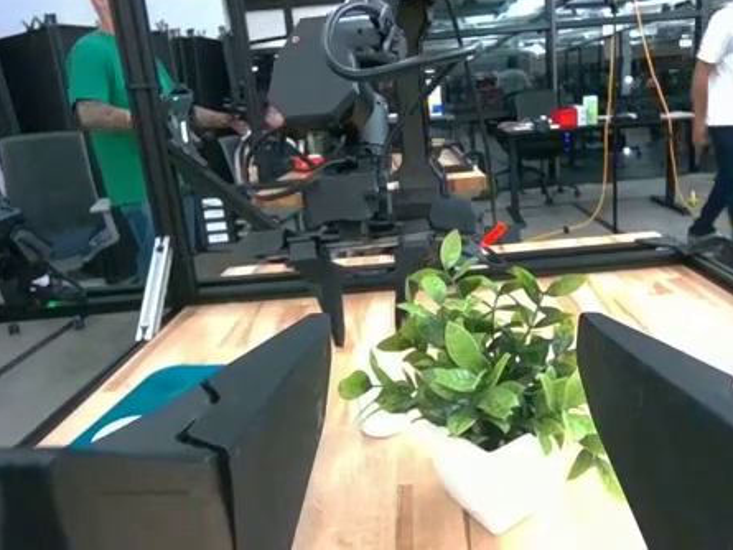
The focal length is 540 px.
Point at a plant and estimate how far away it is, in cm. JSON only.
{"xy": [490, 384], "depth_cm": 30.0}
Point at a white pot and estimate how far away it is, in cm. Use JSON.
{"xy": [504, 483], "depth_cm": 32.4}
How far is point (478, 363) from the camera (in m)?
0.299
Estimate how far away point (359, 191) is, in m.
0.374
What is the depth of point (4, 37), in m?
3.408
